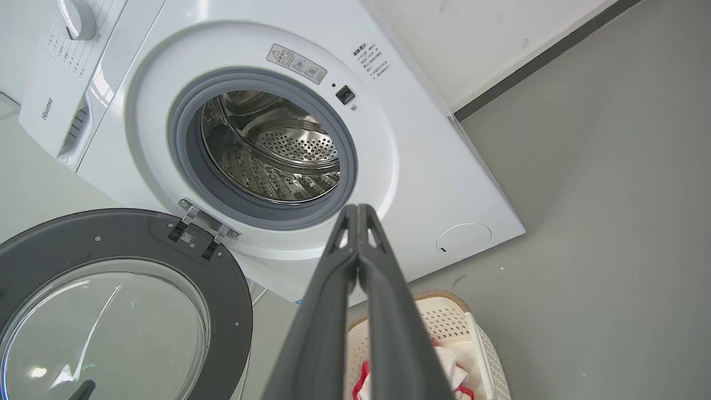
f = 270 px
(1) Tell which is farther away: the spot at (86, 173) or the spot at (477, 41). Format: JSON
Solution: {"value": "spot at (477, 41)"}
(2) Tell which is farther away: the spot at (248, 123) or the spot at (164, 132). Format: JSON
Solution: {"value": "spot at (248, 123)"}
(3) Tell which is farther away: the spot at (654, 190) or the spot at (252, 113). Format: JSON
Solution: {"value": "spot at (252, 113)"}
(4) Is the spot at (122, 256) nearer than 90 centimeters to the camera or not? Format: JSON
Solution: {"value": true}
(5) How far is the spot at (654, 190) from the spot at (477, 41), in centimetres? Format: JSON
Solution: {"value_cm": 63.5}
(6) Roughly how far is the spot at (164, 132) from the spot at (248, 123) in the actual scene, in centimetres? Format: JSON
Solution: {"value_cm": 40.2}
